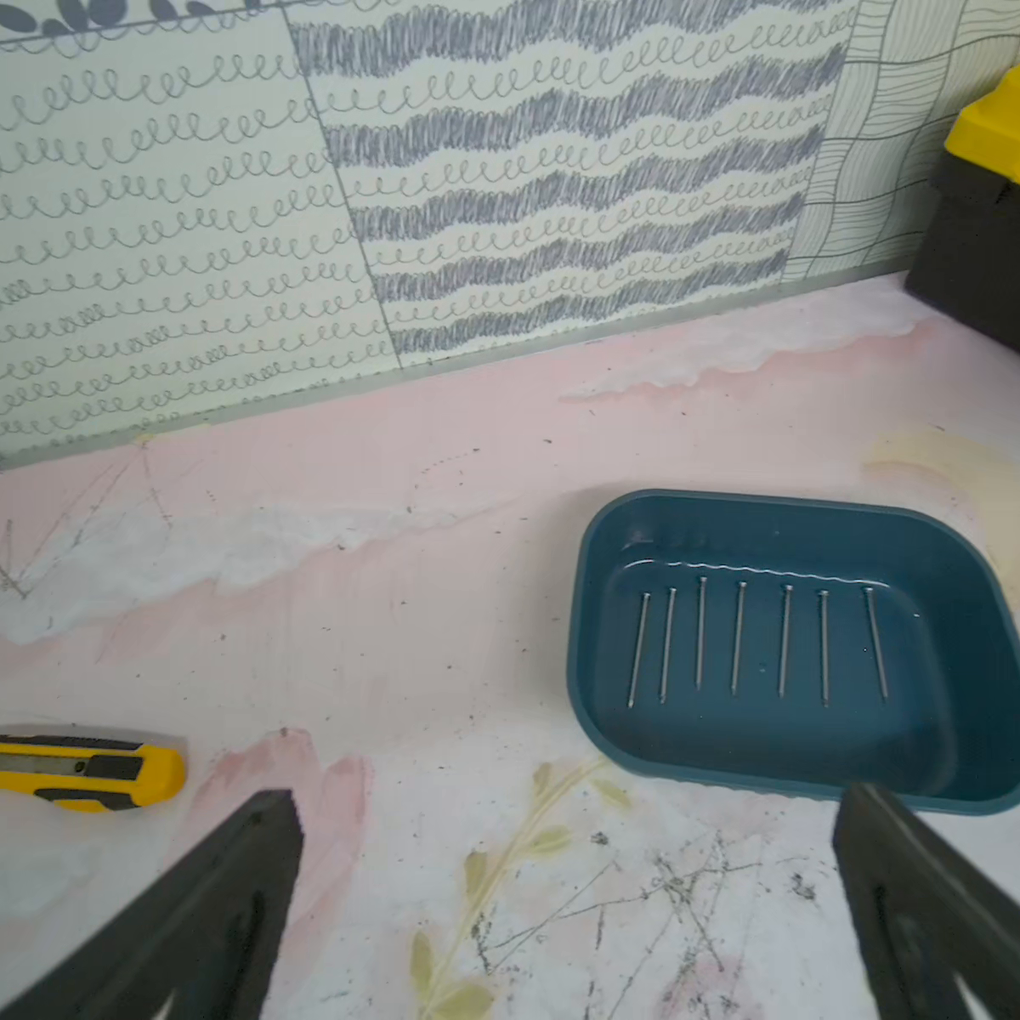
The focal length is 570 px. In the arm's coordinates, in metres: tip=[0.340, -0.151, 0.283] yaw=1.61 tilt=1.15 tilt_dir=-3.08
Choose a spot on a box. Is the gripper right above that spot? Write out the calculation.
Box: at (988, 690)
Going straight down, the gripper lands at: (600, 941)
Error right in the picture ≈ 0.240 m
Error up in the picture ≈ 0.113 m
Picture right, in the arm's axes = (cos(yaw), sin(yaw)) = (cos(1.61), sin(1.61)) = (-0.039, 0.999)
Picture up, in the arm's axes = (-sin(yaw), cos(yaw)) = (-0.999, -0.039)
Move = error right × picture right + error up × picture up = 0.240 × (-0.039, 0.999) + 0.113 × (-0.999, -0.039) = (-0.122, 0.235) m
New position = tip + move = (0.340, -0.151) + (-0.122, 0.235) = (0.218, 0.084) m
Length of the move = √((-0.122)² + 0.235²) = 0.265 m
Lined up (within 0.02 m)? 0.265 ≥ 0.02, so no
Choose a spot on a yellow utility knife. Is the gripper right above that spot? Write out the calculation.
Yellow utility knife: at (61, 767)
Going straight down, the gripper lands at: (600, 941)
Error right in the picture ≈ -0.318 m
Error up in the picture ≈ 0.079 m
Picture right, in the arm's axes = (cos(yaw), sin(yaw)) = (cos(1.61), sin(1.61)) = (-0.039, 0.999)
Picture up, in the arm's axes = (-sin(yaw), cos(yaw)) = (-0.999, -0.039)
Move = error right × picture right + error up × picture up = -0.318 × (-0.039, 0.999) + 0.079 × (-0.999, -0.039) = (-0.067, -0.321) m
New position = tip + move = (0.340, -0.151) + (-0.067, -0.321) = (0.273, -0.472) m
Length of the move = √((-0.067)² + (-0.321)²) = 0.328 m
Lined up (within 0.02 m)? 0.328 ≥ 0.02, so no
